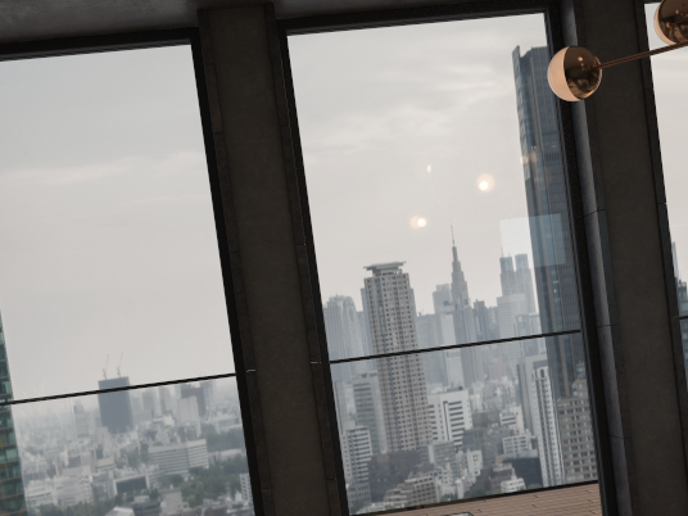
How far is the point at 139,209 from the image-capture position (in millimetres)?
6080

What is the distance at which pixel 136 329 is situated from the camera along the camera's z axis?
602 centimetres

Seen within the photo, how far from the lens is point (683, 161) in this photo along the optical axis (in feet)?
20.7

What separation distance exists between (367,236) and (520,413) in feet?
4.16

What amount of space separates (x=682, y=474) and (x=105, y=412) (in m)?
3.07

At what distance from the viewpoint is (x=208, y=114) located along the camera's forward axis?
6108mm

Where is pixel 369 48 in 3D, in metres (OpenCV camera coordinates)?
(0.14, -1.10, 6.24)

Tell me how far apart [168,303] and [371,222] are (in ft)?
3.79

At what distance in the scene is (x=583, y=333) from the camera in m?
6.18

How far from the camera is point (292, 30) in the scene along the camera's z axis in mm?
6189

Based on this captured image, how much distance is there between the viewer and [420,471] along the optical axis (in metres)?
6.04

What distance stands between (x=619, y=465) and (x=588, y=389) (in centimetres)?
46

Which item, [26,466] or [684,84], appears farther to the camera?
[684,84]

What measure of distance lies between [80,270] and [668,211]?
125 inches

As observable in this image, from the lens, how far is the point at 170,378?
600 cm

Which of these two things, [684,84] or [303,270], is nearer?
[303,270]

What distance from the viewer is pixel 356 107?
20.4 ft

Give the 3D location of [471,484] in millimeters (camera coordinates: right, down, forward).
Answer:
(694, 1228, 6057)

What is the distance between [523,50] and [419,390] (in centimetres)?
192

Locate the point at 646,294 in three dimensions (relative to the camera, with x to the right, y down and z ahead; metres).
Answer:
(1.60, 0.19, 5.95)
